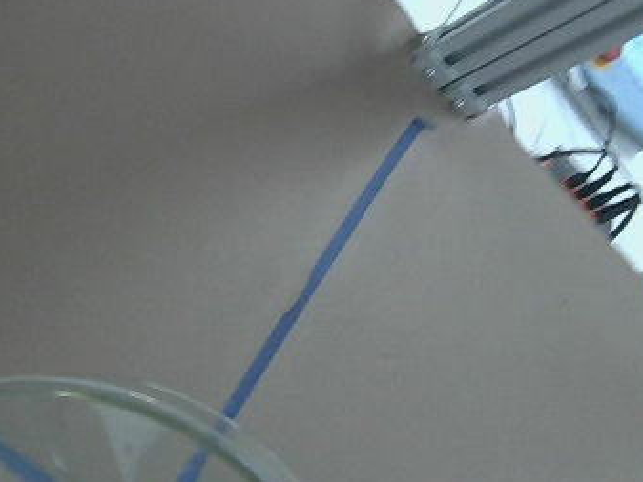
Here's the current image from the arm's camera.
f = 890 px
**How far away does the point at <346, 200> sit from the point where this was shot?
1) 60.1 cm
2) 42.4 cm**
1)

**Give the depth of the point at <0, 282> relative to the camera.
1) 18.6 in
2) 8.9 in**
1)

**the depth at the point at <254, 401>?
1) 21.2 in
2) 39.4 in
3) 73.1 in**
1)

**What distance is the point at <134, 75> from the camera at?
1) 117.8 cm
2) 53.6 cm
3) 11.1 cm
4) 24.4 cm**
2)

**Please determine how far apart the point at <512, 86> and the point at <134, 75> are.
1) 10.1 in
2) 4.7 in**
1)

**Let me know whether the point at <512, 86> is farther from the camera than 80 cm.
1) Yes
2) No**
2)

